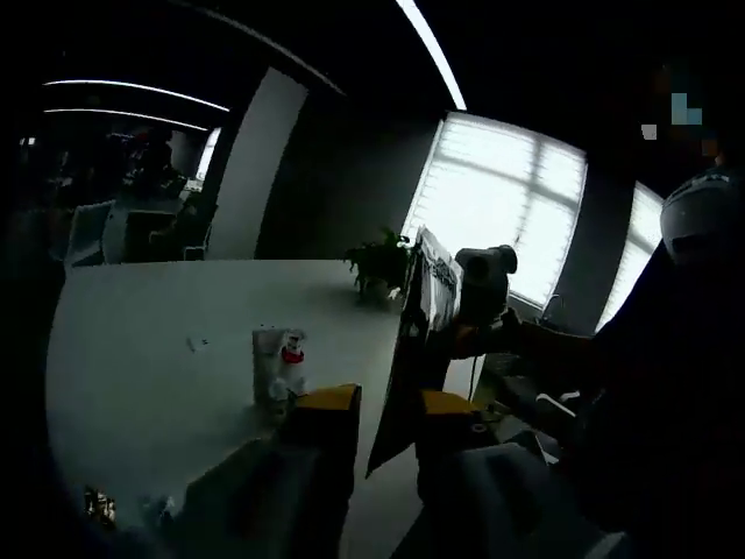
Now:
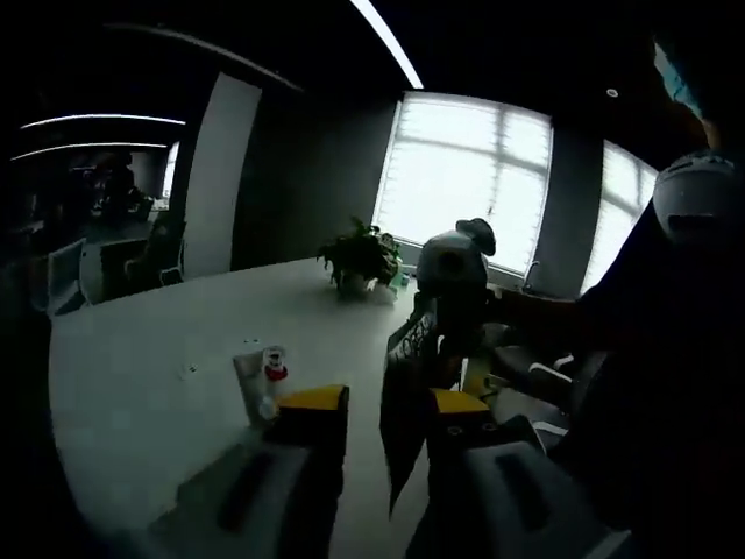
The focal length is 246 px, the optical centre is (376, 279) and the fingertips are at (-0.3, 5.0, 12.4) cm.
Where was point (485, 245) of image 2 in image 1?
[509, 264]
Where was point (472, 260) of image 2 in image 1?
[496, 267]
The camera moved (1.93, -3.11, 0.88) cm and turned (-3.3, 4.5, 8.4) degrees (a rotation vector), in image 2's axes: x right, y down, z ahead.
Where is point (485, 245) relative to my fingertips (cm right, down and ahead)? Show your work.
Same point in image 1: (509, 264)
Lens distortion: too large to triangulate
Estimated depth ≈ 24.4 cm
Right of the camera ≈ 11.7 cm
Down from the camera ≈ -3.7 cm
Offset = (right, down, depth) - fingertips = (11.7, -3.7, 24.4) - (-0.3, 5.0, 12.4) = (12.0, -8.7, 12.0) cm
Would the fingertips close on that exact spot? no
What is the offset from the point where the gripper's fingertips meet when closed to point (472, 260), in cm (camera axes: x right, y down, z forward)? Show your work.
Same point in image 1: (496, 267)
Lens distortion: too large to triangulate
Estimated depth ≈ 23.2 cm
Right of the camera ≈ 9.5 cm
Down from the camera ≈ -1.9 cm
Offset = (right, down, depth) - fingertips = (9.5, -1.9, 23.2) - (-0.3, 5.0, 12.4) = (9.8, -6.9, 10.8) cm
Would the fingertips close on that exact spot? no
